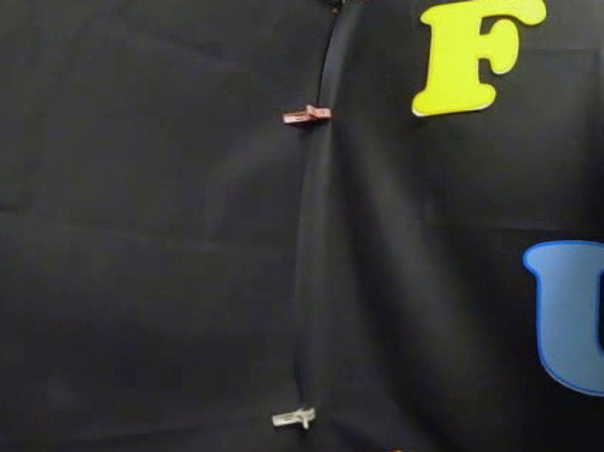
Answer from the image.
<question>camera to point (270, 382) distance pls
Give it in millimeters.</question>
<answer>867</answer>
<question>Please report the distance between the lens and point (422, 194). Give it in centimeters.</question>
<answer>88.5</answer>
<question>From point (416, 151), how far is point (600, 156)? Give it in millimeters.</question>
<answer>376</answer>
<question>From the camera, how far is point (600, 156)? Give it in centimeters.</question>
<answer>65.4</answer>
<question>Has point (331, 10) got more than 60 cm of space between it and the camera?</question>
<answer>Yep</answer>
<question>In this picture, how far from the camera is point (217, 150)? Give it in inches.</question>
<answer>34.3</answer>
